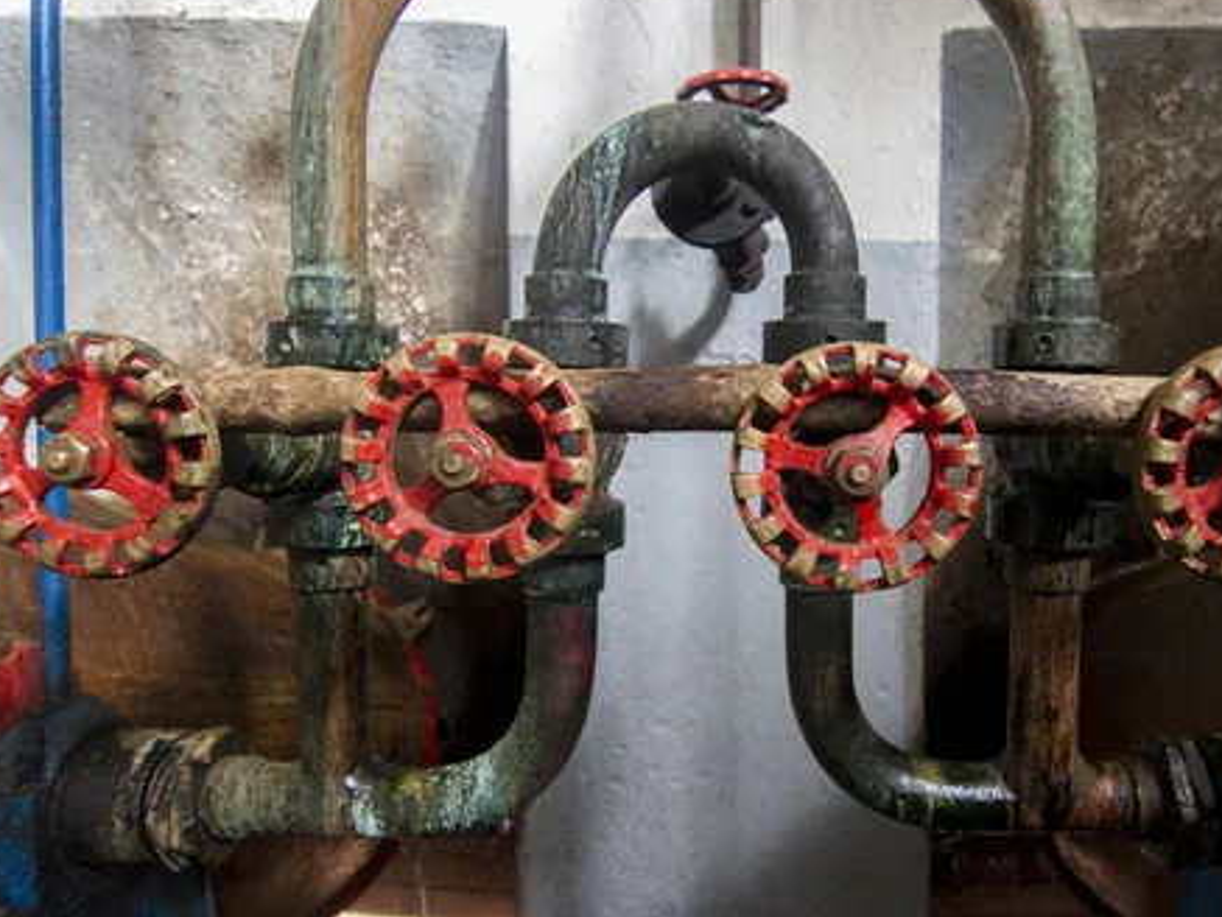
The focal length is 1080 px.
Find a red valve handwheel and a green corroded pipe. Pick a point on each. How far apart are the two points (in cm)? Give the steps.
Red valve handwheel: at (93, 451), depth ≈ 60.7 cm
Green corroded pipe: at (434, 786), depth ≈ 80.0 cm
Difference across the image ≈ 28.8 cm
Depth difference = 80.0 - 60.7 = 19.3 cm
Straight-line distance = √(difference across the image² + depth difference²) = √(28.8² + 19.3²) = 34.7 cm
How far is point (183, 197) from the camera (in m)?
1.201
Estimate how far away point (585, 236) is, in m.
0.794
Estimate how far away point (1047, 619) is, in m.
0.797
